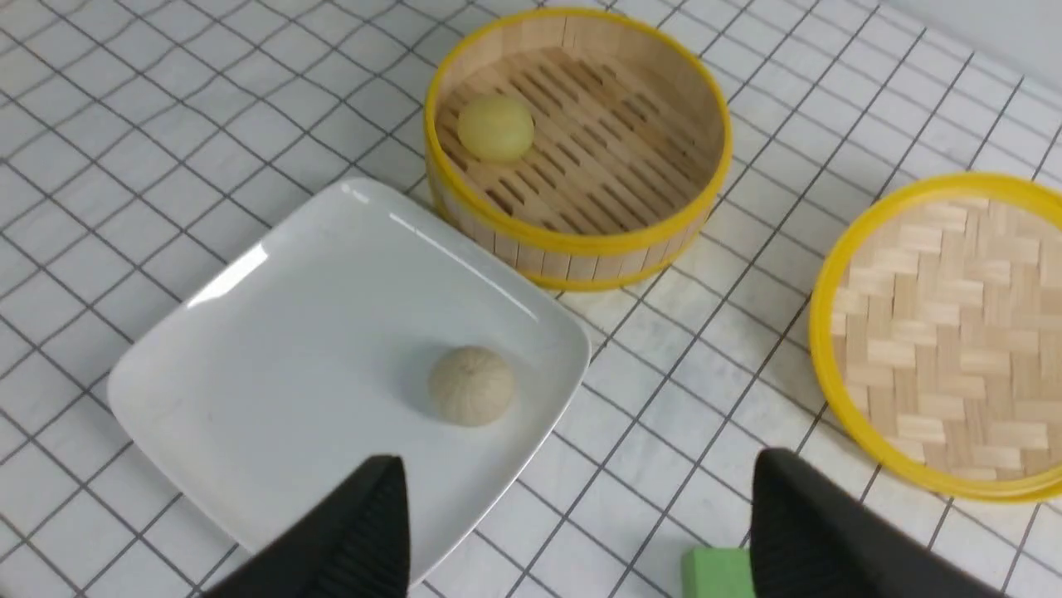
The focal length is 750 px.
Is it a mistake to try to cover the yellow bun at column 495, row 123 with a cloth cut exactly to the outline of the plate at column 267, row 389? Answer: no
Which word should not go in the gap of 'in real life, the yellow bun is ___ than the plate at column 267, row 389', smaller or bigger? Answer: bigger
